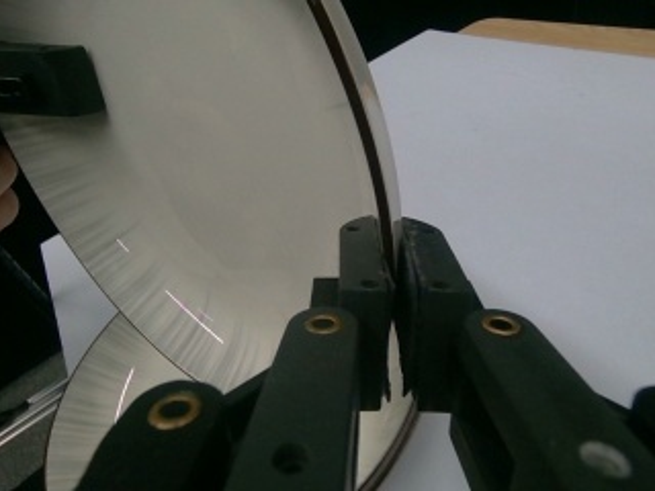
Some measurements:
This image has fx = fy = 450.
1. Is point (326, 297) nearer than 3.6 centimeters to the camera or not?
No.
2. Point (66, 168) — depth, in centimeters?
Approximately 19 centimeters.
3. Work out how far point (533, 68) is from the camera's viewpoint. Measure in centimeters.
Roughly 40 centimeters from the viewpoint.
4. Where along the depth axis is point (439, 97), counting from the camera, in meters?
0.41 meters.
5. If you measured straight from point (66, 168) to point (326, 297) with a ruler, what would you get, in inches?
Looks like 6 inches.
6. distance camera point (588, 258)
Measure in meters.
Somewhere near 0.23 meters.
